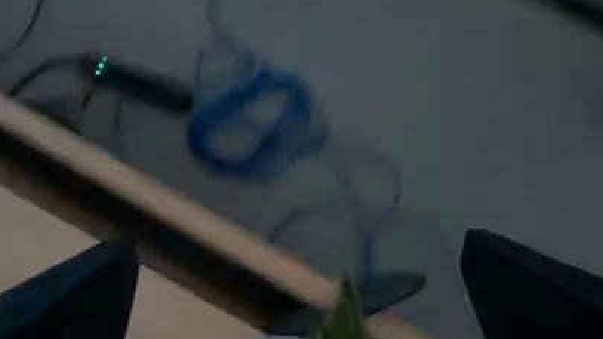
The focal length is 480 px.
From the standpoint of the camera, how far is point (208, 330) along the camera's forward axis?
186mm

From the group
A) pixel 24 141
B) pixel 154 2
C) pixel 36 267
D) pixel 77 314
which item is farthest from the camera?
pixel 154 2

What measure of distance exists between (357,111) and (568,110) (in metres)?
0.477

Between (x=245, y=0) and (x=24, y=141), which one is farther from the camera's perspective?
(x=245, y=0)

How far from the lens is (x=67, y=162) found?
324mm

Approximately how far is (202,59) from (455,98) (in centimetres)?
56.0

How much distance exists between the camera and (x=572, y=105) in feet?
3.711

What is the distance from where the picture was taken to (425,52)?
1.104 metres

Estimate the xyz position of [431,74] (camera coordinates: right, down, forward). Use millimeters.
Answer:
(284, -210, 1094)

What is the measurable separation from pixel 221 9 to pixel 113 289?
104.8 centimetres

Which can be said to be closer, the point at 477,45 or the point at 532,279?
the point at 532,279

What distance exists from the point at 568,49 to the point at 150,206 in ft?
3.739

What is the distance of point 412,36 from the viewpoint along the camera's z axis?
43.57 inches

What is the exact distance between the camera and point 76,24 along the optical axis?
3.288ft

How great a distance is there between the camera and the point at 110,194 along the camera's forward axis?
0.325m

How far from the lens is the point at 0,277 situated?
0.577 feet

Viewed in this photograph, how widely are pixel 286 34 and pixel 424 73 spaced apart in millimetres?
315

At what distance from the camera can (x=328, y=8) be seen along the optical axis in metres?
1.090

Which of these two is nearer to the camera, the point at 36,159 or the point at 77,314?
the point at 77,314

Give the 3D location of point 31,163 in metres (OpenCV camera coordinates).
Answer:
(-0.194, -0.004, 0.326)

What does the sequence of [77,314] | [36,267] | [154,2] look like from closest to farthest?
[77,314] → [36,267] → [154,2]

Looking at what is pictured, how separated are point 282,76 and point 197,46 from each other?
19.5 cm

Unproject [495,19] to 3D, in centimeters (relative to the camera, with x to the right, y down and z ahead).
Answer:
(44.2, -34.5, 115.1)
